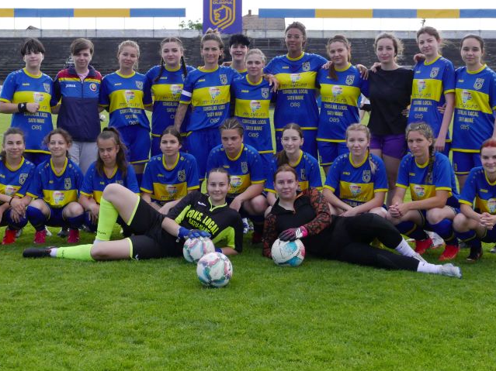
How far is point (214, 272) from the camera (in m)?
3.748
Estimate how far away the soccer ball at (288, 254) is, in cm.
428.5
